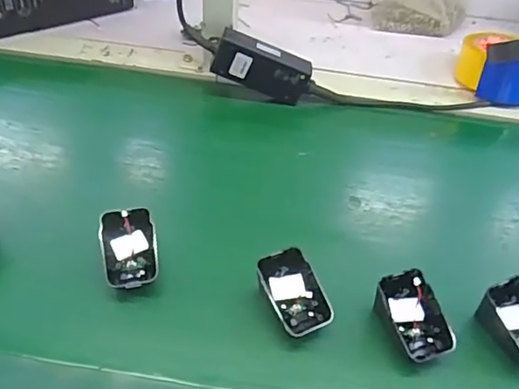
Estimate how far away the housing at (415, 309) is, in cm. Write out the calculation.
Edges: (390, 274), (433, 359)
True size ≈ 7.7 cm
Size in pixels = √((433 − 390)² + (359 − 274)²) = 95 px
Focal length ≈ 520 px
Depth = focal length × true size ÷ size in pixels = 520 × 7.7 ÷ 95 = 42.1 cm
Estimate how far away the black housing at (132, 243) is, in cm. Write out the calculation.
Edges: (128, 209), (128, 289)
True size ≈ 6.9 cm
Size in pixels = 289 − 209 = 80 px
Depth = focal length × true size ÷ size in pixels = 520 × 6.9 ÷ 80 = 44.9 cm
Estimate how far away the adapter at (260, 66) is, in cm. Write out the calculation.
Edges: (216, 49), (307, 88)
True size ≈ 11.8 cm
Size in pixels = √((307 − 216)² + (88 − 49)²) = 99 px
Depth = focal length × true size ÷ size in pixels = 520 × 11.8 ÷ 99 = 62.0 cm
